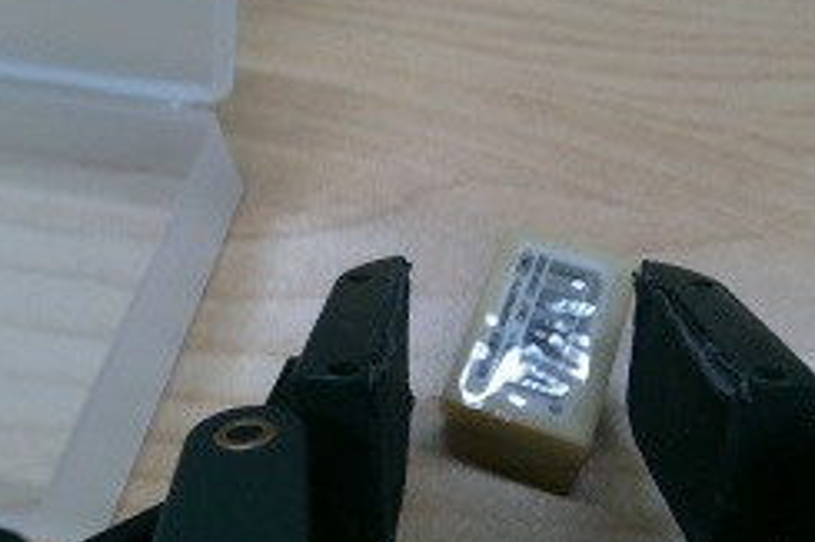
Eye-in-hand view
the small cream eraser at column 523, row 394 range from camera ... 10.5 centimeters
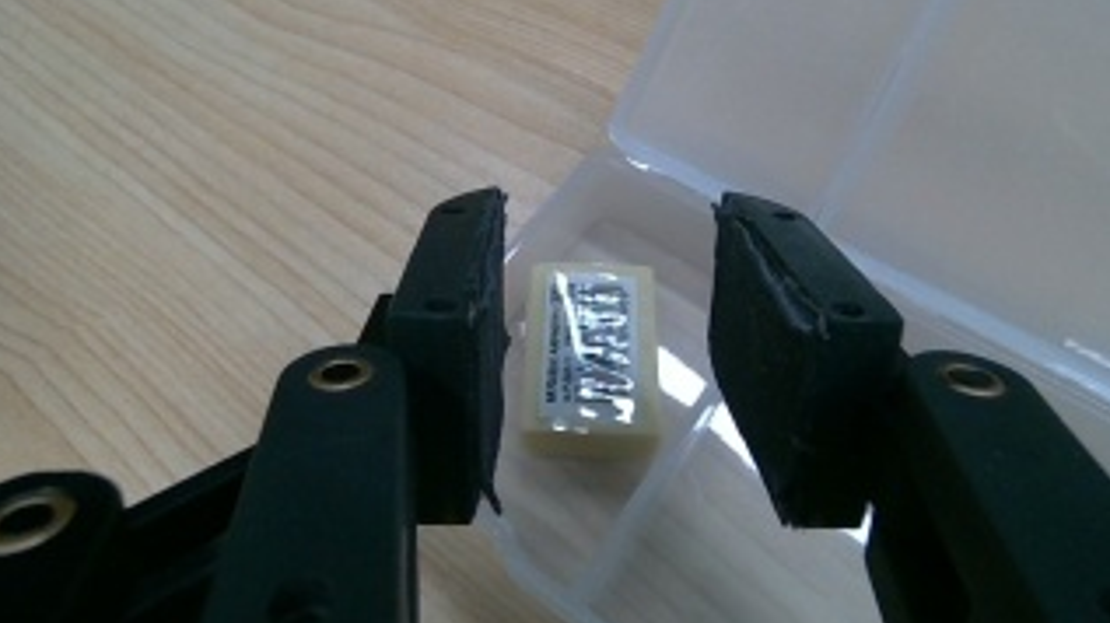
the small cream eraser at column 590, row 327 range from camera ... 13.2 centimeters
